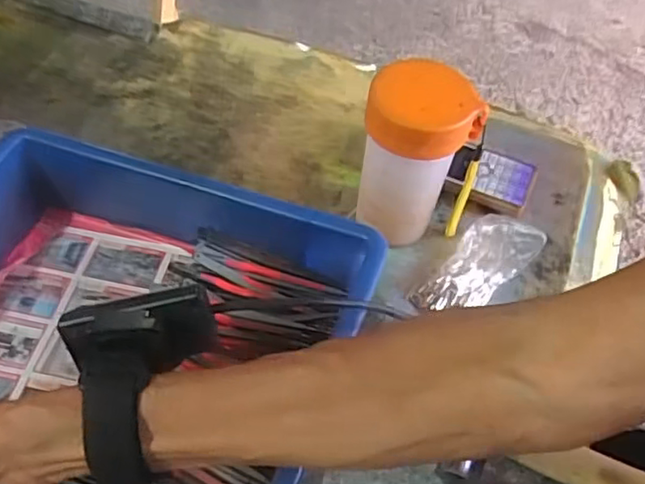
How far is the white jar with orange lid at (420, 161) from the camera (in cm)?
44.8
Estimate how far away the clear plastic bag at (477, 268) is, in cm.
48.4
